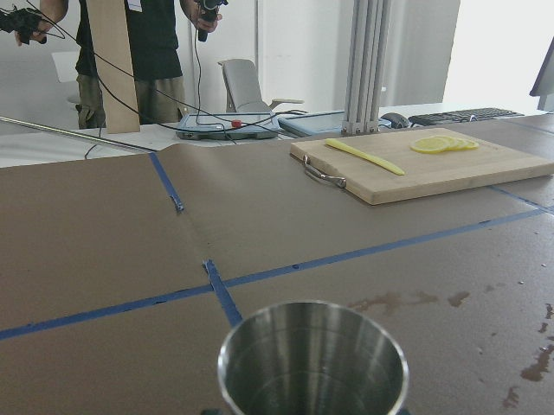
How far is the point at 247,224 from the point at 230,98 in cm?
183.3

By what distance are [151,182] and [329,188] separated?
0.786 feet

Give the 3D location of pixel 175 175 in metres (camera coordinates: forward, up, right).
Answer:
(0.573, 0.050, -0.145)

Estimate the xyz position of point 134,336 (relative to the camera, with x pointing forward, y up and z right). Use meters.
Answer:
(0.276, -0.087, -0.098)

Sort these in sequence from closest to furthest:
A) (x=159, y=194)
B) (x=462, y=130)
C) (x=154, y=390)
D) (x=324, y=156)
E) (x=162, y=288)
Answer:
(x=154, y=390) → (x=162, y=288) → (x=159, y=194) → (x=324, y=156) → (x=462, y=130)

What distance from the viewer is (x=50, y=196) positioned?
49.6 cm

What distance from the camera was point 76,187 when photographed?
523 millimetres

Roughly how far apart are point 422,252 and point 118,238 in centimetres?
29.8

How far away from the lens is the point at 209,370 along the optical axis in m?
0.250

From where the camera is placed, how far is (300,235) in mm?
413

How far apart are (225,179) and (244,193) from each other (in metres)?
0.058

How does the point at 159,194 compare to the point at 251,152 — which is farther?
the point at 251,152

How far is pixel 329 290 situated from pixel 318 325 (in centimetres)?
13.7

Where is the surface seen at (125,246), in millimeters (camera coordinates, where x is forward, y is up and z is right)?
(387, -36, -145)

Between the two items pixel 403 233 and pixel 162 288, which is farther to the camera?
pixel 403 233

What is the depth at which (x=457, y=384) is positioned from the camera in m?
0.242

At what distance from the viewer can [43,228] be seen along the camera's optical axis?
16.44 inches

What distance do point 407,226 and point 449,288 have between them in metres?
0.111

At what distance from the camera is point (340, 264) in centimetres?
36.4

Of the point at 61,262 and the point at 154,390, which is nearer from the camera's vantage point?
the point at 154,390

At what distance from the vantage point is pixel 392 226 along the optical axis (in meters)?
0.434

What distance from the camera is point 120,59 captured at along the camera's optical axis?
112.5cm

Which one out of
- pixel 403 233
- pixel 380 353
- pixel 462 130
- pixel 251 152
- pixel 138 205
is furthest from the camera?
pixel 462 130
